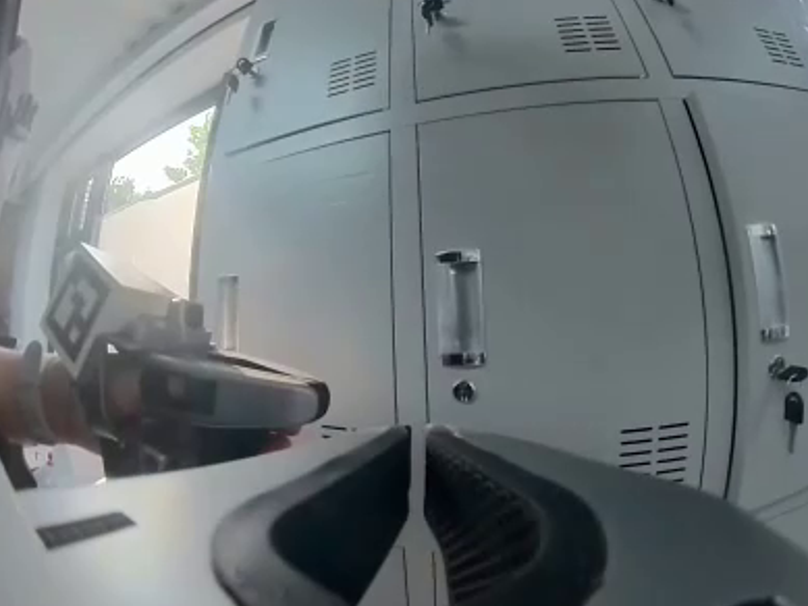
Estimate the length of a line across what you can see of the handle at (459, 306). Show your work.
Actual span: about 10.8 cm
Edge pixels: (458, 249), (462, 365)
Span in pixels = sqrt((462 - 458)^2 + (365 - 249)^2) = 116 px
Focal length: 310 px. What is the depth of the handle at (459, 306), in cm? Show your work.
Depth = focal length * actual span / span in pixels = 310 * 10.8 / 116 = 28.9 cm
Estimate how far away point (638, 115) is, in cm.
26.1
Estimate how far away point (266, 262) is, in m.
0.35
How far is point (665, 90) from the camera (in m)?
0.25
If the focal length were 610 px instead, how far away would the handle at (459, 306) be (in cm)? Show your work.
Depth = focal length * actual span / span in pixels = 610 * 10.8 / 116 = 56.8 cm
